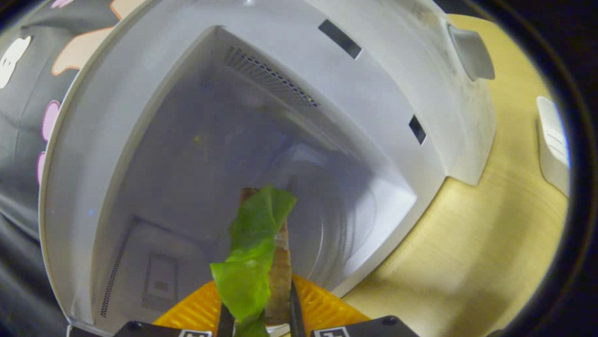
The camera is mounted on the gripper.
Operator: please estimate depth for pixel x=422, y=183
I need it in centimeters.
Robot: 15.2 cm
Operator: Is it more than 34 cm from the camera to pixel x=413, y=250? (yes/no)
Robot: No
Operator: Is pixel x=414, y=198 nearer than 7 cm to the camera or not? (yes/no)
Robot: No
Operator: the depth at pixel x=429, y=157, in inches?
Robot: 5.5 in
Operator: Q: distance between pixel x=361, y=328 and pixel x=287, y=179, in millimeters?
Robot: 259 mm
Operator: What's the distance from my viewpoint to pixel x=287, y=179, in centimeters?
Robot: 30.7 cm
